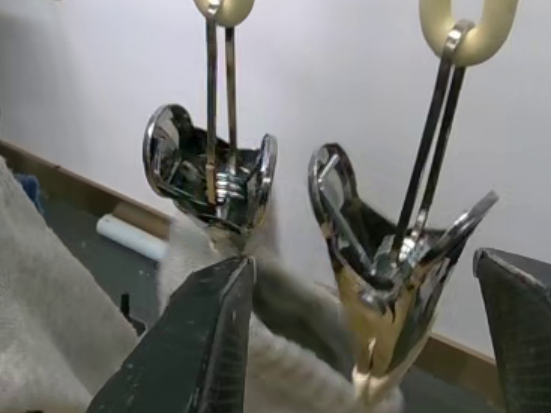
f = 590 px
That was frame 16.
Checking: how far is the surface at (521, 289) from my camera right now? It's about 0.083 metres away.
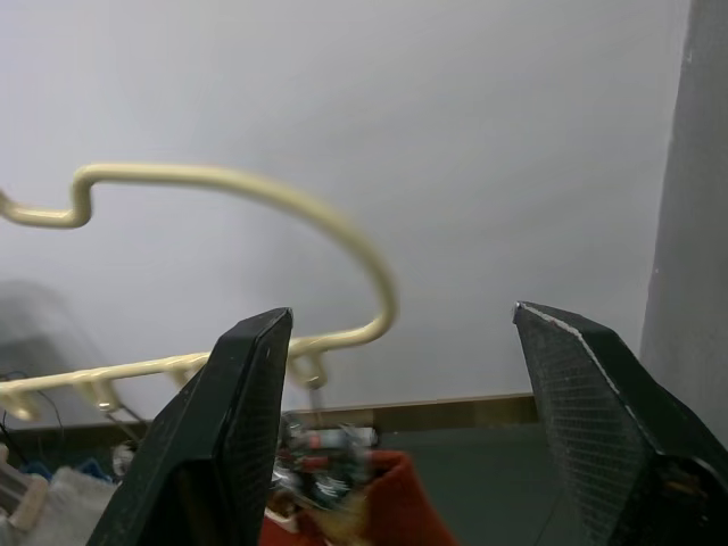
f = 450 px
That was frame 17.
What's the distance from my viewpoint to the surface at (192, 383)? The depth is 0.074 metres.
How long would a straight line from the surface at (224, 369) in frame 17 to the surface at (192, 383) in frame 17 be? Roughly 0.006 metres in a straight line.
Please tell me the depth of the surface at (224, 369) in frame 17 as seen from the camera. It's about 0.074 metres away.
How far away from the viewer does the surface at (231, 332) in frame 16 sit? It's about 0.083 metres away.
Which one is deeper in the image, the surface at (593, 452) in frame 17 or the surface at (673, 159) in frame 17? The surface at (673, 159) in frame 17 is the more distant one.
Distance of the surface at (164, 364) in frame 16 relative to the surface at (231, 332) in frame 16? approx 0.014 metres
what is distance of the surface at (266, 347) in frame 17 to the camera 0.083 metres from the camera.
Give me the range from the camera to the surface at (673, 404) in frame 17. 0.066 metres from the camera.
